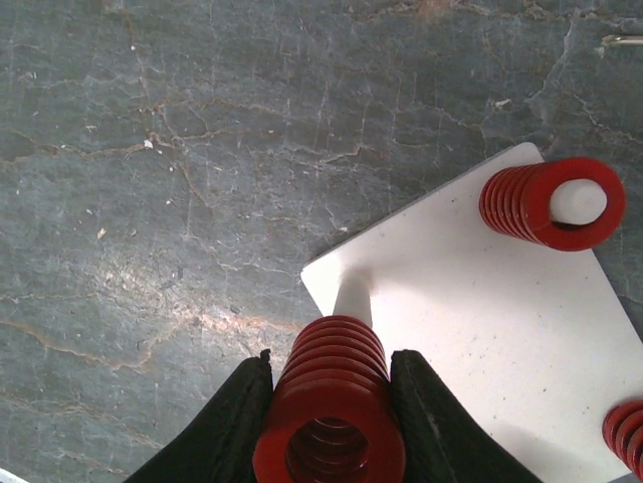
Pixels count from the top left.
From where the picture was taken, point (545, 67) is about 17.8 centimeters away.
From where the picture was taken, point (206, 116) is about 19.6 centimeters away.
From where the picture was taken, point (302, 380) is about 8.3 centimeters away.
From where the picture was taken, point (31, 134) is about 20.5 centimeters away.
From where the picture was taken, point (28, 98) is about 20.3 centimeters away.
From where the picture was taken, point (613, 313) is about 17.8 centimeters away.
